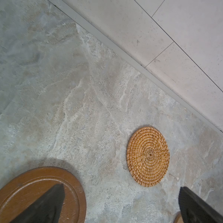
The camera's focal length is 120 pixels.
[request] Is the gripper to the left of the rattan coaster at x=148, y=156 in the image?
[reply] yes
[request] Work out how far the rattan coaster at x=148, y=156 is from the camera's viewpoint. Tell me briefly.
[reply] Around 24.9 centimeters.
